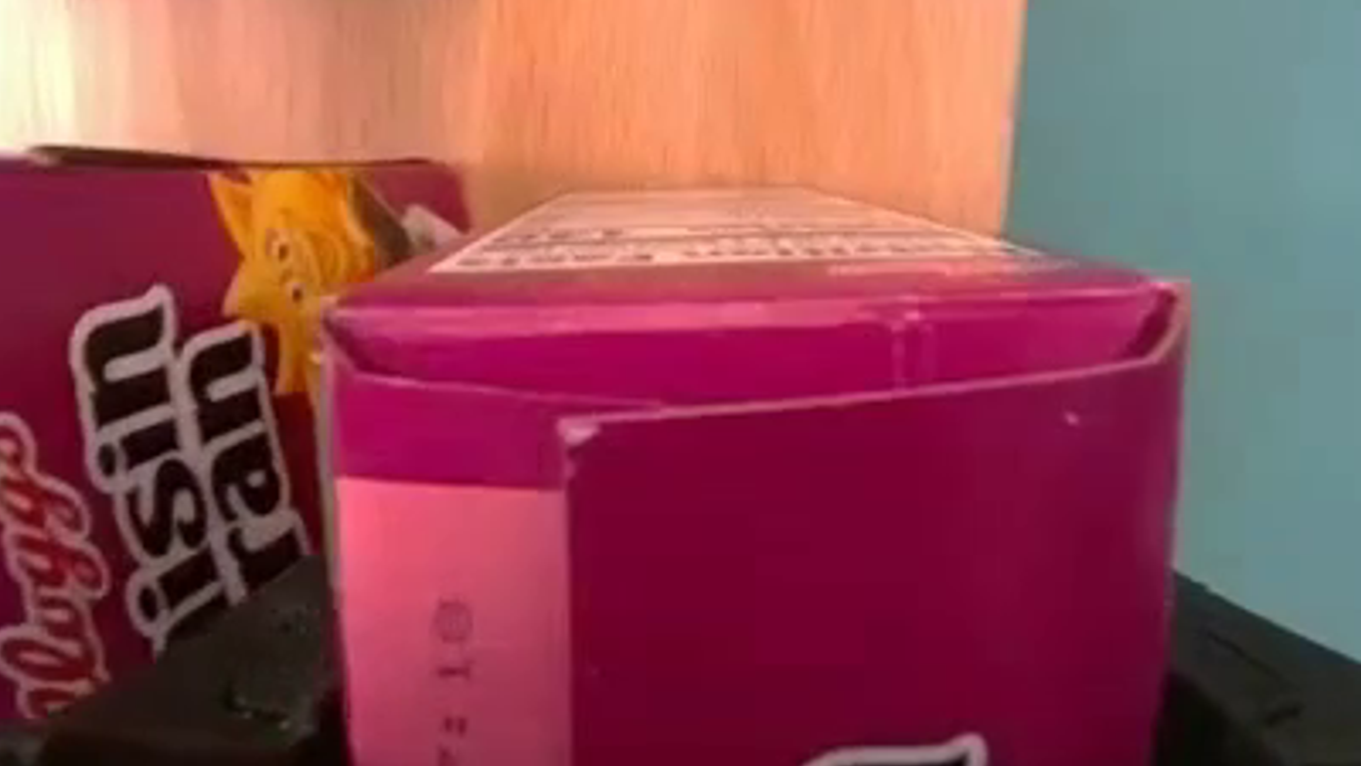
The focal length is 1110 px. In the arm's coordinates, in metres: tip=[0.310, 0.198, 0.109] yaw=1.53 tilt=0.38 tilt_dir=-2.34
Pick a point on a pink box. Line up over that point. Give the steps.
Pink box: at (763, 573)
Going straight down, the gripper lands at: (703, 499)
Offset right in the image ≈ 0.013 m
Offset up in the image ≈ 0.013 m (as if seen from straight overhead; perspective puts the point's pixel below the landing spot)
Image right, in the arm's axes = (cos(yaw), sin(yaw)) = (cos(1.53), sin(1.53)) = (0.041, 0.999)
Image up, in the arm's axes = (-sin(yaw), cos(yaw)) = (-0.999, 0.041)
Move = offset right × image right + offset up × image up = 0.013 × (0.041, 0.999) + 0.013 × (-0.999, 0.041) = (-0.012, 0.014) m
New position = tip + move = (0.310, 0.198) + (-0.012, 0.014) = (0.298, 0.212) m
Length of the move = √((-0.012)² + 0.014²) = 0.018 m
Lined up already (within 0.02 m)? 0.018 < 0.02, so yes
